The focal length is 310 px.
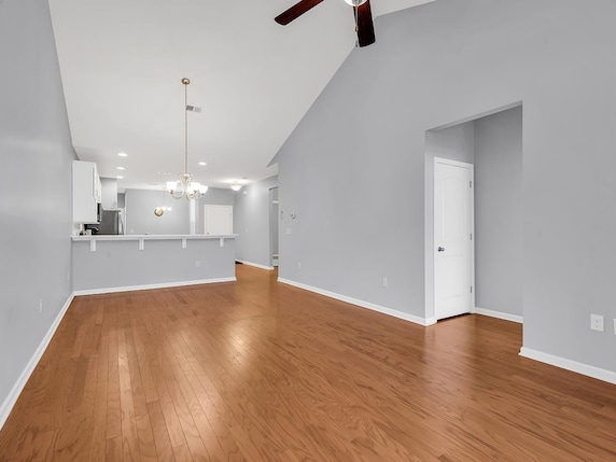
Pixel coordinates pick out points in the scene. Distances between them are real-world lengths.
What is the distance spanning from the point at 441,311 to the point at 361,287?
3.73 ft

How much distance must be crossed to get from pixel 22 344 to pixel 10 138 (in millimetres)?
1450

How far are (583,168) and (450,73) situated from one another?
5.44ft

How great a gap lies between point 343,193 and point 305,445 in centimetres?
380

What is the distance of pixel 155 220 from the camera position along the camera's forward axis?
1118cm

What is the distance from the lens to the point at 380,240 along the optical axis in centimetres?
428

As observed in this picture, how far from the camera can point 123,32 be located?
12.6 ft

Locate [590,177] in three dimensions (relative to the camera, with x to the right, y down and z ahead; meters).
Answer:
(2.23, -0.42, 2.45)

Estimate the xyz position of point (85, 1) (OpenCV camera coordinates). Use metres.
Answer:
(-2.43, -2.51, 3.42)

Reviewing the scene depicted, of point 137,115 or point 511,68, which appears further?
point 137,115

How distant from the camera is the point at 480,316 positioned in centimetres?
418

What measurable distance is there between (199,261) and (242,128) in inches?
114

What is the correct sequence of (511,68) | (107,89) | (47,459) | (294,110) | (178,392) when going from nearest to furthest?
(47,459) < (178,392) < (511,68) < (107,89) < (294,110)

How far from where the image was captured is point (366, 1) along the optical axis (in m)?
2.20

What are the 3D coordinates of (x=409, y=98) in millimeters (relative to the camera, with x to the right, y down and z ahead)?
(1267, -1645, 3873)

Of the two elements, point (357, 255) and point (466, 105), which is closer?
point (466, 105)

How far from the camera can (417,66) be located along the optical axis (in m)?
3.78

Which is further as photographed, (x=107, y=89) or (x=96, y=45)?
(x=107, y=89)

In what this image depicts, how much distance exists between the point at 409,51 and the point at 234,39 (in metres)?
2.30

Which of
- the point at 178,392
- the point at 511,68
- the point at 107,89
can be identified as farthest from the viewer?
the point at 107,89

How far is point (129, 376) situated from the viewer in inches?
95.5

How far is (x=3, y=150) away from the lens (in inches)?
74.6

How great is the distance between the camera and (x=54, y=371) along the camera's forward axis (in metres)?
2.52
